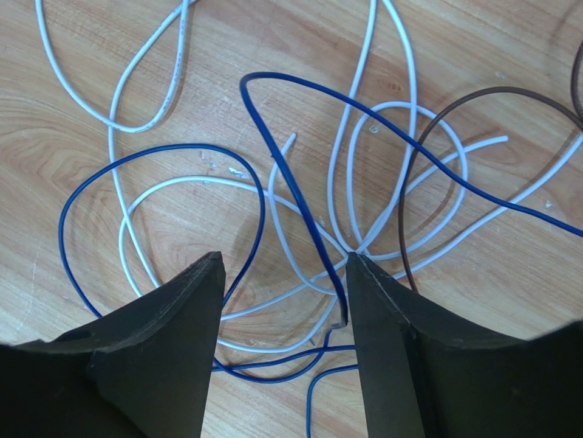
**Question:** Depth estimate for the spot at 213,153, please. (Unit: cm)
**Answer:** 15.3

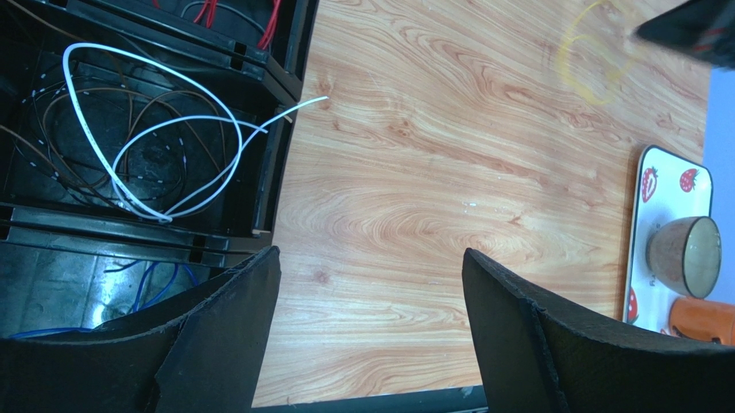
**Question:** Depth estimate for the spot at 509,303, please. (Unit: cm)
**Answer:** 9.7

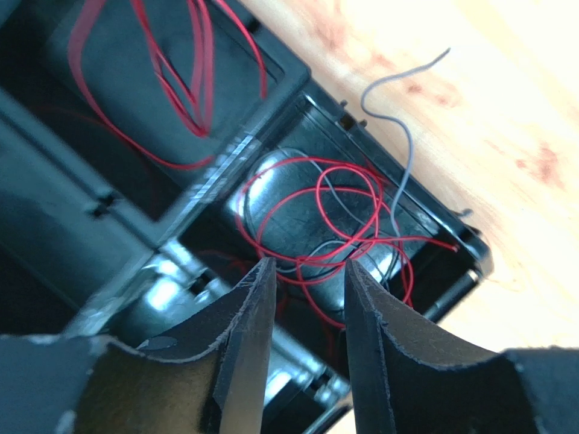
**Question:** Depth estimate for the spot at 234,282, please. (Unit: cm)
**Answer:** 22.8

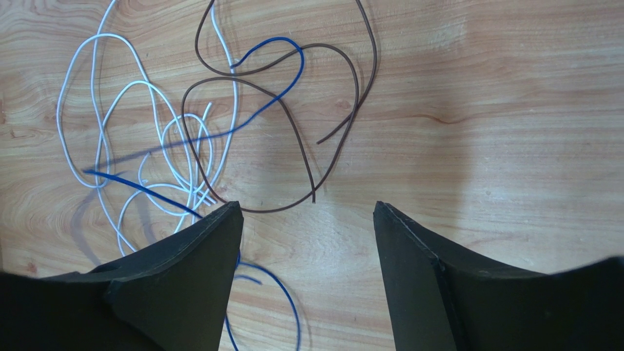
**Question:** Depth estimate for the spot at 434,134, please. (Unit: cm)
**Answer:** 17.2

